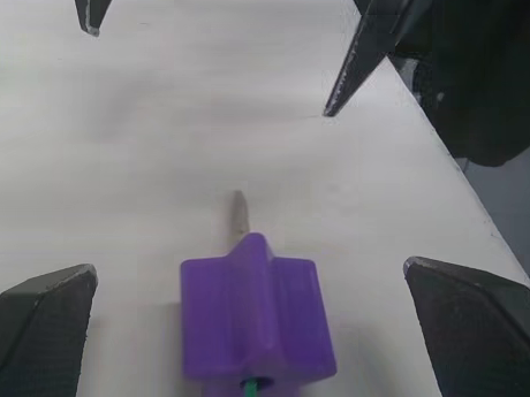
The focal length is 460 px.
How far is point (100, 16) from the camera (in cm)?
13.0
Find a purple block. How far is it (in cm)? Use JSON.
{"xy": [254, 329], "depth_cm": 9.2}
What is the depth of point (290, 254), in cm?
14.0
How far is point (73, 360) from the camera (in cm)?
8.7
